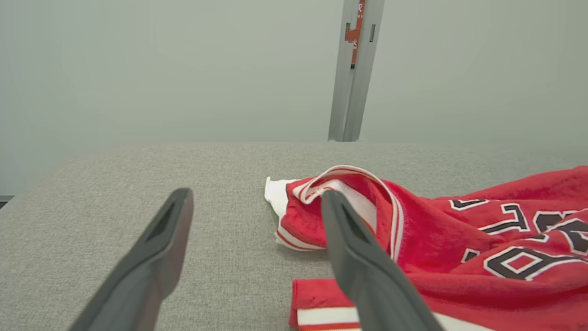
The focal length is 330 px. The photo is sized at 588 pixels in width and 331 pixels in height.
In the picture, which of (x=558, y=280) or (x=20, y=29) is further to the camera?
(x=20, y=29)

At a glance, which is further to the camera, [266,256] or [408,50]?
[408,50]

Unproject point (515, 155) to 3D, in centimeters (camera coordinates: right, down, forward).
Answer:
(30.2, -1.3, 48.4)

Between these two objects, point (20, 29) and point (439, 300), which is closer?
point (439, 300)

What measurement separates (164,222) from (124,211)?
263 millimetres

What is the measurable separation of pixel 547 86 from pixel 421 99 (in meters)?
0.291

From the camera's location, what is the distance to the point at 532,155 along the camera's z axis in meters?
0.490

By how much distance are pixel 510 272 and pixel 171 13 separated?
2.272ft

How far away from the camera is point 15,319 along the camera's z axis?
19.7 cm

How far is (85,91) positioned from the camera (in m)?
0.697

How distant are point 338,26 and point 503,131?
0.496 meters

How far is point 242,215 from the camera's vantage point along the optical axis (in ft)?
1.021

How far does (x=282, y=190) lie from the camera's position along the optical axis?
0.336m

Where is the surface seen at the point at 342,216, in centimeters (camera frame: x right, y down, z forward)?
(1.4, 1.5, 9.6)

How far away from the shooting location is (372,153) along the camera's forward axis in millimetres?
460

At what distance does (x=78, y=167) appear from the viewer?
0.404 meters

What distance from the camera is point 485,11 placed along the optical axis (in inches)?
28.49

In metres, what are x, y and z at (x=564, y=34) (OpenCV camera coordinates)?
(0.577, -0.280, 0.766)

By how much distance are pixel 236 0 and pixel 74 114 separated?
46.6cm

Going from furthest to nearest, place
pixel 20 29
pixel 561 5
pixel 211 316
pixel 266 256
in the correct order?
pixel 561 5, pixel 20 29, pixel 266 256, pixel 211 316

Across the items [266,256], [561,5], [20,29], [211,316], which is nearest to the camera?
[211,316]

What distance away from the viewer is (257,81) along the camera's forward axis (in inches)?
28.99

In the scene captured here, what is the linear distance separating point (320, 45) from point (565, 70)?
0.564 meters
